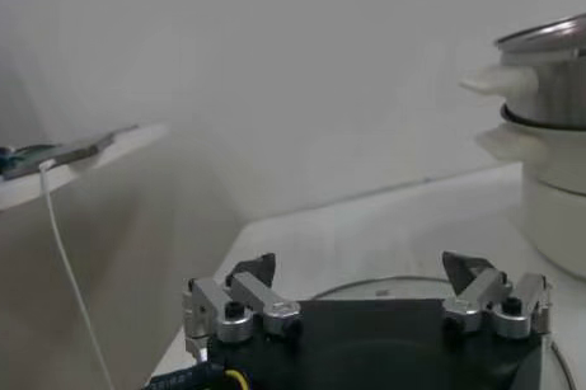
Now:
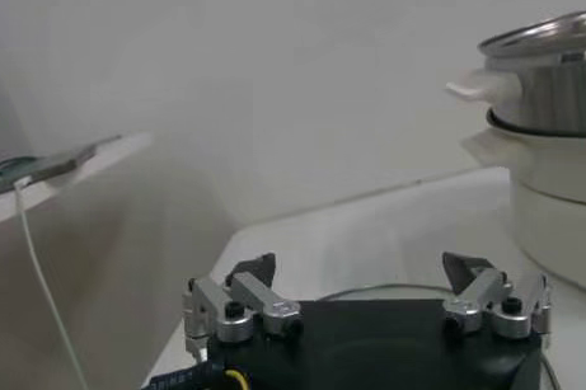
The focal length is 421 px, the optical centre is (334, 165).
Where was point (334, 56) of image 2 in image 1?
[348, 53]
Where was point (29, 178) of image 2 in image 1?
[53, 161]
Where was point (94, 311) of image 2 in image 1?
[104, 300]
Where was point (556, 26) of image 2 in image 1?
[573, 24]
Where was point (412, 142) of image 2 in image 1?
[423, 140]
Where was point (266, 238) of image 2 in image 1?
[273, 233]
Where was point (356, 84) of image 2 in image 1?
[369, 81]
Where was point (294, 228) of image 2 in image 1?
[304, 222]
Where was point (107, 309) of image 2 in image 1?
[117, 298]
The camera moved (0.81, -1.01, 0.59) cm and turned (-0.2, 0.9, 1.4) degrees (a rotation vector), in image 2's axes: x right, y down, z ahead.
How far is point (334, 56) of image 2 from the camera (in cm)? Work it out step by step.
Same point in image 1: (348, 53)
Lens distortion: small
Without the rotation = (348, 53) rotated by (0.2, -0.9, -1.4) degrees = (339, 51)
Parallax in x = 339 - 334 = 5 px, too small to triangulate
Estimated depth ≈ 67.2 cm
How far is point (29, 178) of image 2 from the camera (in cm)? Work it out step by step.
Same point in image 1: (53, 161)
Lens distortion: small
Without the rotation = (53, 161) rotated by (0.2, -0.9, -1.4) degrees = (43, 167)
Parallax in x = 43 - 29 = 14 px
Pixels from centre = 43 - 334 = -291 px
Depth = (focal length * move right - pixels from centre * move ahead) / parallax = (421 * 0.81 - (-291) * 0.59) / 14 = (341.01 - (-171.69)) / 14 = 512.7 / 14 = 36.6 cm
